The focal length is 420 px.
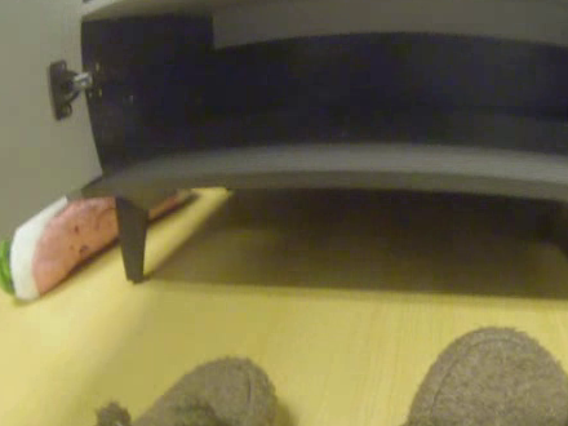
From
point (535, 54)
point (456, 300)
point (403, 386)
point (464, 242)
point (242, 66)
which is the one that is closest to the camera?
point (403, 386)

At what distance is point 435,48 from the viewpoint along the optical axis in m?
0.473

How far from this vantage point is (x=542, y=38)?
1.368 ft

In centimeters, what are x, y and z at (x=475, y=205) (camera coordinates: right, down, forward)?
(21.4, -1.5, 43.6)

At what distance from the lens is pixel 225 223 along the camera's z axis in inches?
18.78

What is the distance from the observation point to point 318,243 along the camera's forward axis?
1.318ft

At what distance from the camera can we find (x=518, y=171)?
23.6 cm

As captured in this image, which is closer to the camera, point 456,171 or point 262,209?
point 456,171

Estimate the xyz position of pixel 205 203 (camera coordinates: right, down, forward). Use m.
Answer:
(-0.103, -0.018, 0.545)

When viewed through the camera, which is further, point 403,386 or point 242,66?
point 242,66

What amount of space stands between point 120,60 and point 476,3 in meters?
0.413

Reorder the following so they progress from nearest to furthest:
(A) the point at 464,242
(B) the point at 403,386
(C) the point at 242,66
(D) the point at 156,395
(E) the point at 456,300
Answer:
1. (B) the point at 403,386
2. (D) the point at 156,395
3. (E) the point at 456,300
4. (A) the point at 464,242
5. (C) the point at 242,66

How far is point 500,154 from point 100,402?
35.4 centimetres

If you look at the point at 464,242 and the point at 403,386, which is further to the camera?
the point at 464,242

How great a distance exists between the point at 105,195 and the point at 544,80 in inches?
19.90

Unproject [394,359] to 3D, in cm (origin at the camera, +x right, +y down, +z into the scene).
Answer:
(6.9, 10.7, 24.5)

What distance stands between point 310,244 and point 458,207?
17.7cm

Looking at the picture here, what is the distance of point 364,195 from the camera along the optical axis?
1.622ft

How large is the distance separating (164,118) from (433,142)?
28.8cm

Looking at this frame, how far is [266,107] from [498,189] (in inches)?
14.65

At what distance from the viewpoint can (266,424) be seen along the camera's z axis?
175 millimetres

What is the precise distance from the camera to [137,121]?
15.46 inches

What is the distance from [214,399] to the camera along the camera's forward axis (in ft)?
0.576
